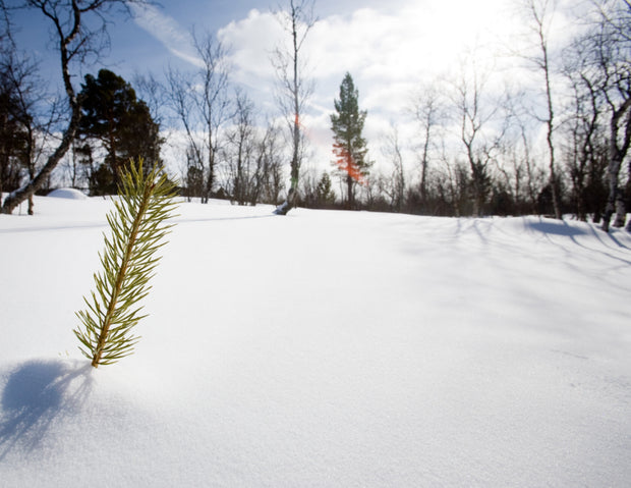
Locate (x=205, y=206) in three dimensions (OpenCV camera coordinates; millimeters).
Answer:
(-3211, -1095, 7605)

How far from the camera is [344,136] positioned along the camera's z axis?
2511cm

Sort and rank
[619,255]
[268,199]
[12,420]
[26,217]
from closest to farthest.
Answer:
[12,420]
[26,217]
[619,255]
[268,199]

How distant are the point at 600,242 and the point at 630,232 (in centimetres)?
282

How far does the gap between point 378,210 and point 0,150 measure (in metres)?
29.8

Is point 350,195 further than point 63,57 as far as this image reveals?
Yes

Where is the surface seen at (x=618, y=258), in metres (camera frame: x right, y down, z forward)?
(5.26, 0.25, 4.55)

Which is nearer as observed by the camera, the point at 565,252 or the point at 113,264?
the point at 113,264

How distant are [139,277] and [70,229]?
299cm

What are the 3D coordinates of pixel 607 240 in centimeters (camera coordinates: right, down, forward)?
(740, -8, 664)

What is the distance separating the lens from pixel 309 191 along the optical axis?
34094 mm

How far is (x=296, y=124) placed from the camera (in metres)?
8.41

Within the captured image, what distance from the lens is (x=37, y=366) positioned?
30.3 inches

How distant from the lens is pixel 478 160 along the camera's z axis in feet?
66.1

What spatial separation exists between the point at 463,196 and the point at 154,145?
101 ft

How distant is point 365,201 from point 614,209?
26.5 metres

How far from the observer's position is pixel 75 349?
39.4 inches

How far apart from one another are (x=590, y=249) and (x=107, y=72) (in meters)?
25.1

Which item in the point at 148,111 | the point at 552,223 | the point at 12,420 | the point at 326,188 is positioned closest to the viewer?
the point at 12,420

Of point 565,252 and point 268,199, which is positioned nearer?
point 565,252

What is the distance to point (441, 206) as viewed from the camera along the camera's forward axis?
30719 mm

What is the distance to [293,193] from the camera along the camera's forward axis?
813cm

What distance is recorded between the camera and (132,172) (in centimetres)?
83
